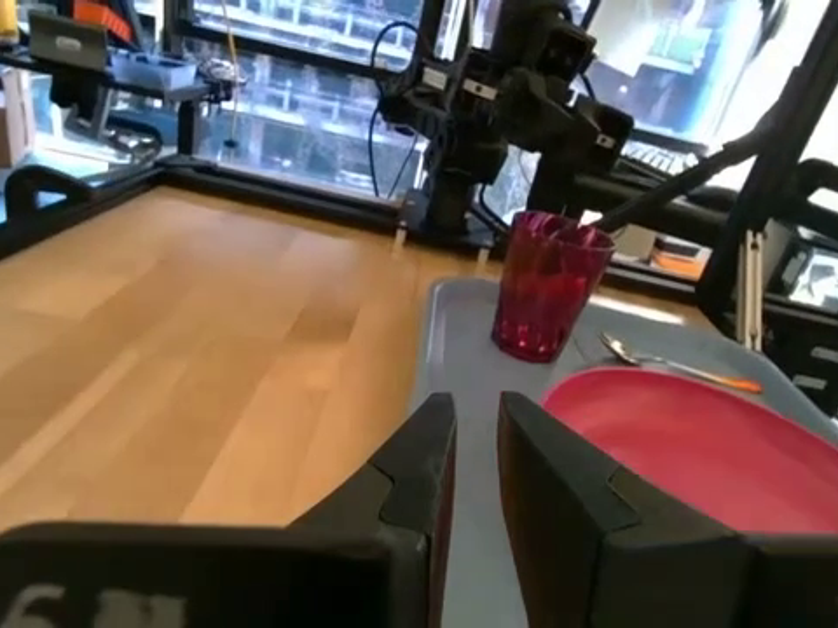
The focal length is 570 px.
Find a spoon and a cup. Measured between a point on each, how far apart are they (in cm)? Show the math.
Spoon: pixel (615, 348), depth: about 54.2 cm
Cup: pixel (561, 252), depth: about 44.6 cm
Offset across the image: about 11.1 cm
Depth offset = 54.2 - 44.6 = 9.6 cm
Straight-line distance = sqrt(offset across the image^2 + depth offset^2) = sqrt(11.1^2 + 9.6^2) = 14.7 cm
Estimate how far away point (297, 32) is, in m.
2.837
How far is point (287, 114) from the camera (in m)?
2.996
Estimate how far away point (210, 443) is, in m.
0.315
